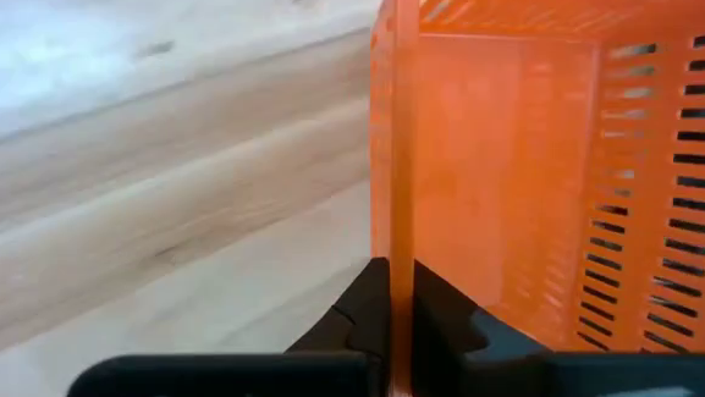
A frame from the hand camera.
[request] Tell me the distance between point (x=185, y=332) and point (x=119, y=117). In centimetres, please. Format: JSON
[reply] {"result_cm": 11}
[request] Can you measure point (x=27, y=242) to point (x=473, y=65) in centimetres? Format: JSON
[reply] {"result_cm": 21}
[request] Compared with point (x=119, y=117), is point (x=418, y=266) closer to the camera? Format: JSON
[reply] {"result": true}
